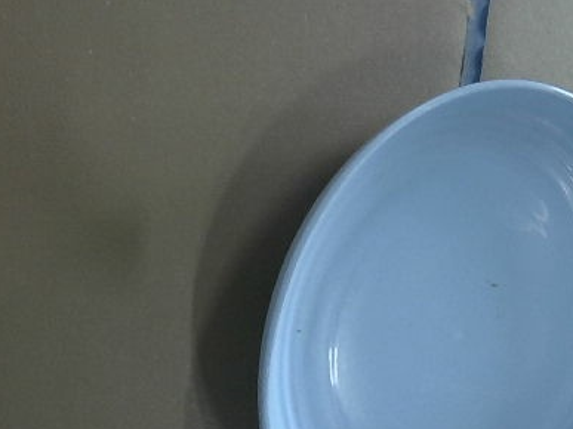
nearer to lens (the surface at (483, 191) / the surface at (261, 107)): the surface at (261, 107)
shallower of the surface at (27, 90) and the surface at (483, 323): the surface at (27, 90)
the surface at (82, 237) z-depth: 207mm
